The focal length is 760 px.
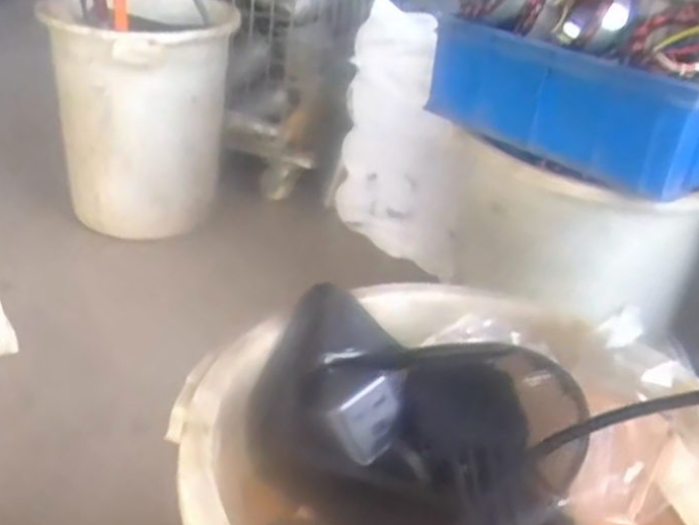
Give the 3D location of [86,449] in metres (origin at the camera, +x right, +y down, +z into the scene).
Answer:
(-0.377, 0.268, 1.089)

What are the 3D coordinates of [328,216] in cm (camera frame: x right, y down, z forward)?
(-5.0, -11.1, 182.7)

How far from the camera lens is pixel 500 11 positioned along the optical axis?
99.0 cm

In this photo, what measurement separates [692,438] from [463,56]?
0.633 metres

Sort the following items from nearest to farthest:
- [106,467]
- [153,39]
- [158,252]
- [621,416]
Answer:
1. [621,416]
2. [106,467]
3. [153,39]
4. [158,252]

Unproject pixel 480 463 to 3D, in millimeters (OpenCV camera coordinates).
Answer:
(86, 132, 505)

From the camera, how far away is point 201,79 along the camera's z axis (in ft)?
5.139

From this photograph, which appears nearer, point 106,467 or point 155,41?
point 106,467

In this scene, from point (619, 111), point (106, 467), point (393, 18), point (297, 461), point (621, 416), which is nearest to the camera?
point (621, 416)

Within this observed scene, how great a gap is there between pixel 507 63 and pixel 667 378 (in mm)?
531

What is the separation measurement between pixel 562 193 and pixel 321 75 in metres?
0.865

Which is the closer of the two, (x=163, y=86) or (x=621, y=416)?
(x=621, y=416)

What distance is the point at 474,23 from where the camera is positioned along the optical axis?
1021 mm

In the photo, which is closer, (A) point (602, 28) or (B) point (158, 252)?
(A) point (602, 28)

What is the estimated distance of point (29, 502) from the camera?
991 mm

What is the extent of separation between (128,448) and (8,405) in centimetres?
17.8

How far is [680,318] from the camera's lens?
3.580 feet

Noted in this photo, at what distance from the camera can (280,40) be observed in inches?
67.61

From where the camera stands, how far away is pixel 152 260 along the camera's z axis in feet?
5.691

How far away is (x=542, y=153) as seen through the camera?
3.356 feet

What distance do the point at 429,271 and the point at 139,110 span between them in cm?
69.5

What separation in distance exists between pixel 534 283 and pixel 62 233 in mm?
1145

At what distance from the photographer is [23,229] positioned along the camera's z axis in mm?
1725
